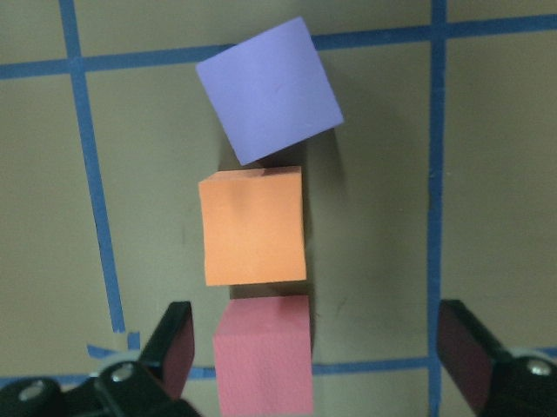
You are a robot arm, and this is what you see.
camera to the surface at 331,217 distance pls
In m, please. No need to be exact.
Roughly 0.29 metres.

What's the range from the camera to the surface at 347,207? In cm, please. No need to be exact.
Roughly 29 centimetres from the viewpoint.

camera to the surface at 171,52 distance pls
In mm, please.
266 millimetres.

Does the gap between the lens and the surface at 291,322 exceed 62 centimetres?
No.

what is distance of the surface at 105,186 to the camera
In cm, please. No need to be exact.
Its depth is about 29 centimetres.

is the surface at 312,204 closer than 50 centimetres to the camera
Yes.

